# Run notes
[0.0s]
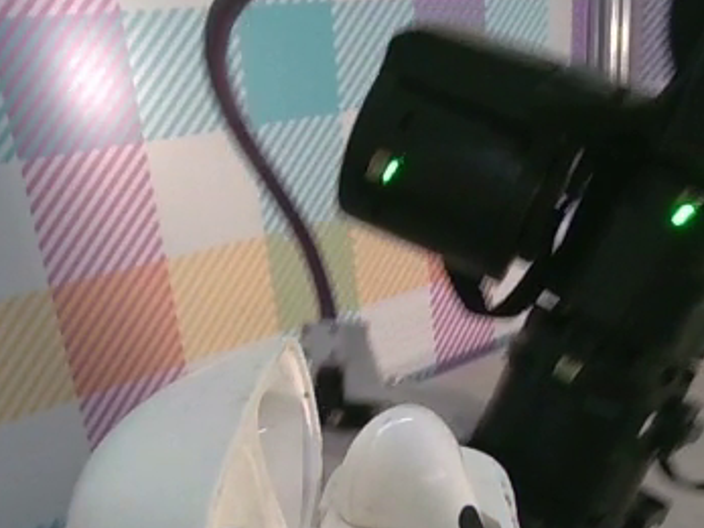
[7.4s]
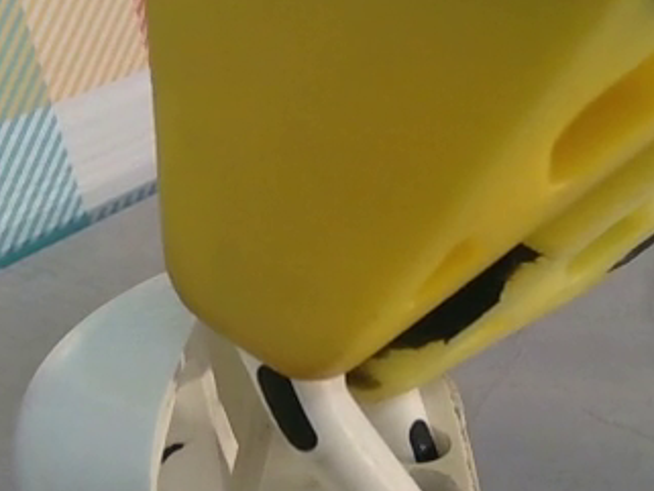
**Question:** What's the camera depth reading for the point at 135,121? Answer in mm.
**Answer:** 630 millimetres

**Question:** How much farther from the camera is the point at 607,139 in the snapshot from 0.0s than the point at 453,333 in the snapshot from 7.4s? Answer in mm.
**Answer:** 159 millimetres

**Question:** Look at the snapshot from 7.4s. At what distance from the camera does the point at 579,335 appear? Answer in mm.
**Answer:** 400 millimetres

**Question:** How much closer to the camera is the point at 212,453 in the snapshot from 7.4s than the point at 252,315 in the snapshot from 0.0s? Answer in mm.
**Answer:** 612 millimetres

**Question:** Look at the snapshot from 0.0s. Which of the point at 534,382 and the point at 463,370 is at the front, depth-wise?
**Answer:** the point at 534,382

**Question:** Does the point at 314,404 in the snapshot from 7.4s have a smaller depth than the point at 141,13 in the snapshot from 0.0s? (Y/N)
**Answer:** Y

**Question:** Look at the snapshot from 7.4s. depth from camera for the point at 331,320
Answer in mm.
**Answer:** 52 millimetres

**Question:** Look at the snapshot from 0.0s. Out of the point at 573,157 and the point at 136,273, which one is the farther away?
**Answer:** the point at 136,273

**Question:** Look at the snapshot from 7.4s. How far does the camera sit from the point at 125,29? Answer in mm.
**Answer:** 606 millimetres

